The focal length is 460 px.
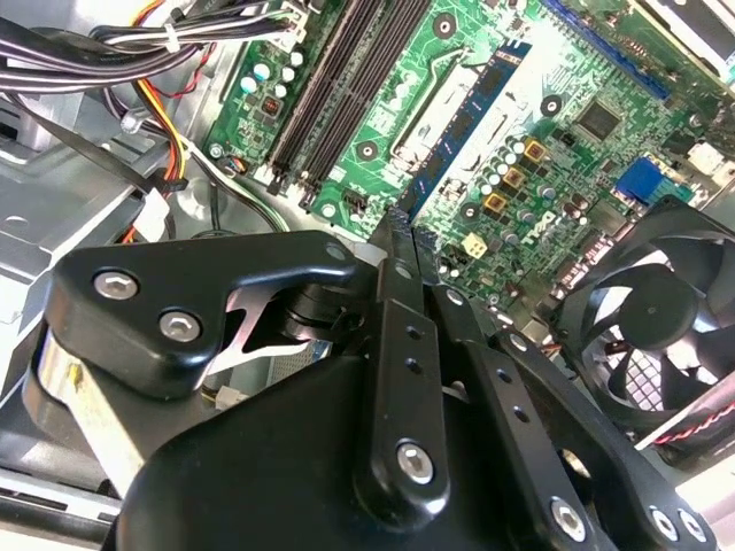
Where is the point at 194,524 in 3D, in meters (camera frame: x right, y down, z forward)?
(-0.019, 0.028, 0.050)

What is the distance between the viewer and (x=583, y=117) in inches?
10.00

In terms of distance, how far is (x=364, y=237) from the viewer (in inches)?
11.33

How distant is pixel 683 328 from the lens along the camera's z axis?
0.192 meters

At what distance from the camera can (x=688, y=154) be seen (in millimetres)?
247

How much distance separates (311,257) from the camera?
0.108 meters

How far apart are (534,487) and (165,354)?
0.191 feet

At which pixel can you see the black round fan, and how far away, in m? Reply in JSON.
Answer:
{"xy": [655, 321], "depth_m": 0.205}

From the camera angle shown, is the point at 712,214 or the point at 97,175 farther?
the point at 712,214

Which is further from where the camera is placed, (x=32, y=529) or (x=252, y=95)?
(x=252, y=95)

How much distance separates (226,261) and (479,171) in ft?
0.672

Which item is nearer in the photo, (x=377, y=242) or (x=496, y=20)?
(x=377, y=242)

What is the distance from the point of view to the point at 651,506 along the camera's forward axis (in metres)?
0.080

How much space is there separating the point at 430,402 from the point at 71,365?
2.33 inches

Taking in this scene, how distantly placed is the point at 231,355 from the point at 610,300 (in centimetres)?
21.7

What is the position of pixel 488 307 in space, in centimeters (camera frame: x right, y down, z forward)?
(8.7, 2.4, 32.3)

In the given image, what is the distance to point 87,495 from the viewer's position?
176 millimetres

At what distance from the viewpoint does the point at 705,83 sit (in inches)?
7.34
